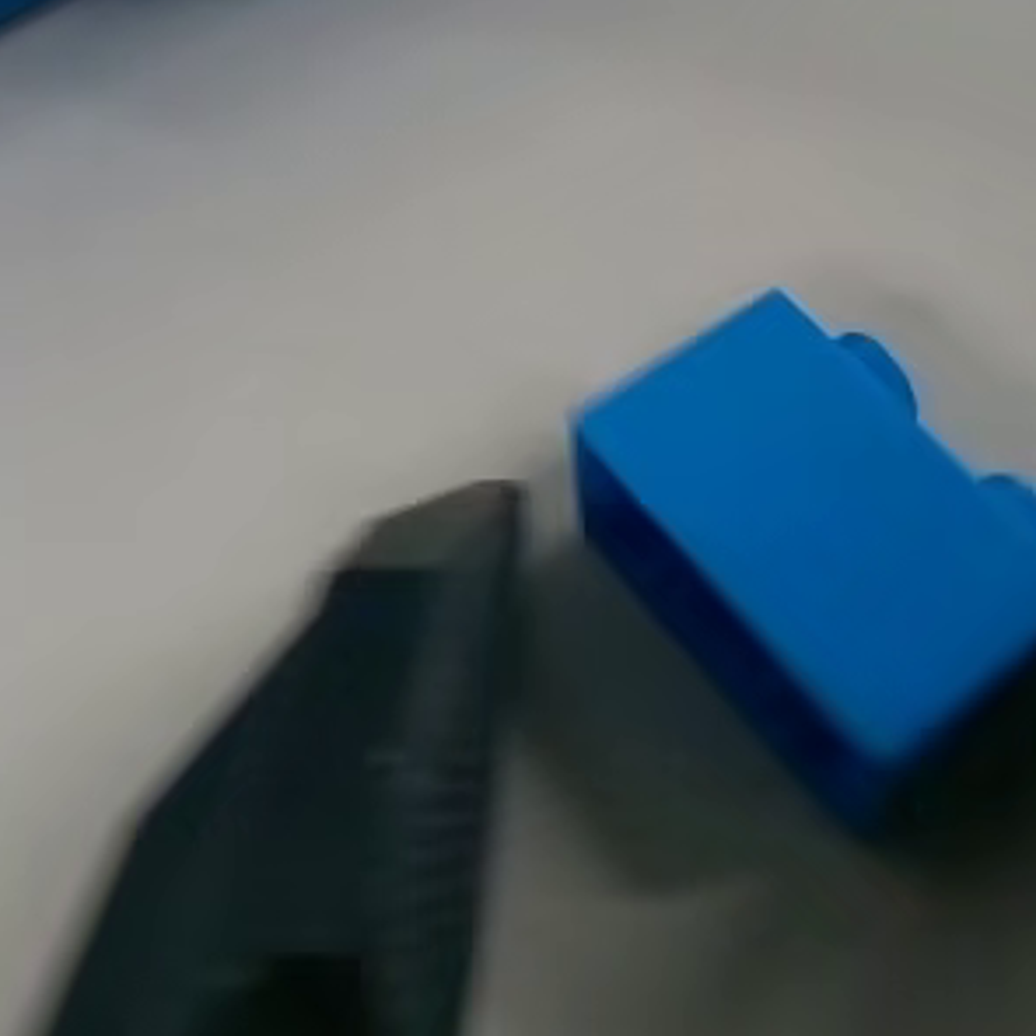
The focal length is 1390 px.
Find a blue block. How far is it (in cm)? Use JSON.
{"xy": [855, 586], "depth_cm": 9.1}
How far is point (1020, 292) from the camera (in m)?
0.126
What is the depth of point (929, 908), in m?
0.096
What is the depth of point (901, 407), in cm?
9.9
